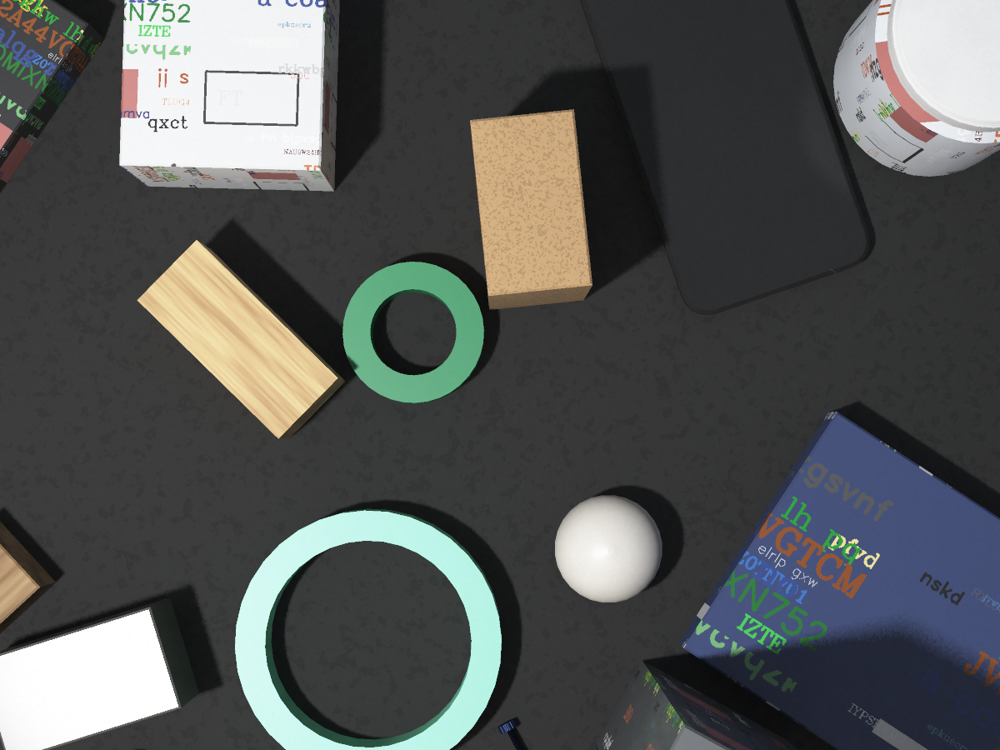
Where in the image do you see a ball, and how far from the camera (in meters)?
(608,548), 0.861 meters

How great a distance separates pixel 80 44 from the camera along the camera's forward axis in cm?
87.8

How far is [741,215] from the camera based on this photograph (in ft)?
2.939

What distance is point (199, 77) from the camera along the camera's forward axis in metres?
0.835

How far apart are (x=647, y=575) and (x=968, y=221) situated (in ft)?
0.604

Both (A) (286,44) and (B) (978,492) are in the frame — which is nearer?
(A) (286,44)

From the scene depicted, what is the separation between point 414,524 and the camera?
87.7 centimetres

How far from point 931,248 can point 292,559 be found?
0.880 ft

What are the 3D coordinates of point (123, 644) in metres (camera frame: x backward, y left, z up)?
(-0.848, 0.134, -0.096)

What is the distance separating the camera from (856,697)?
0.875 meters

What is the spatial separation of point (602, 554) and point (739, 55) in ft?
0.645

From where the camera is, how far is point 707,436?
0.902m

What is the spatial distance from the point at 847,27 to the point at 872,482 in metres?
0.175

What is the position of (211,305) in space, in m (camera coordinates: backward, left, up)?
(-0.860, 0.104, 0.025)

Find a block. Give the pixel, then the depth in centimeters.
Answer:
(241, 340), 86.0 centimeters

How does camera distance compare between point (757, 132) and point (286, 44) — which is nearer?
point (286, 44)

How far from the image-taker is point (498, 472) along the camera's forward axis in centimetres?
90.1

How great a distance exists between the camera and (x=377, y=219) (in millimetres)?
904
